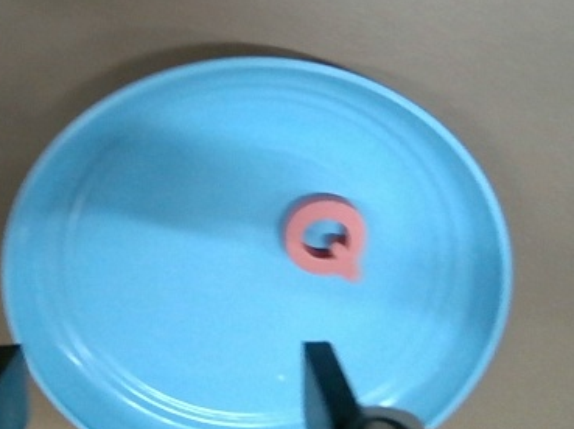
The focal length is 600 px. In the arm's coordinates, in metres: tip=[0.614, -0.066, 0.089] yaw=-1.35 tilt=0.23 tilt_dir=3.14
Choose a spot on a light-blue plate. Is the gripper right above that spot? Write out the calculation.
Light-blue plate: at (170, 266)
Spot straight below the gripper: (186, 218)
Error right in the picture ~ -0.007 m
Error up in the picture ~ -0.022 m
Picture right, in the arm's axes = (cos(yaw), sin(yaw)) = (cos(-1.35), sin(-1.35)) = (0.219, -0.976)
Picture up, in the arm's axes = (-sin(yaw), cos(yaw)) = (0.976, 0.219)
Move = error right * picture right + error up * picture up = -0.007 * (0.219, -0.976) + (-0.022) * (0.976, 0.219) = (-0.023, 0.002) m
Target = tip + move = (0.614, -0.066) + (-0.023, 0.002) = (0.591, -0.064) m
Distance to move = sqrt((-0.023)**2 + 0.002**2) = 0.023 m
Lined up (within 0.02 m)? 0.023 >= 0.02, so no
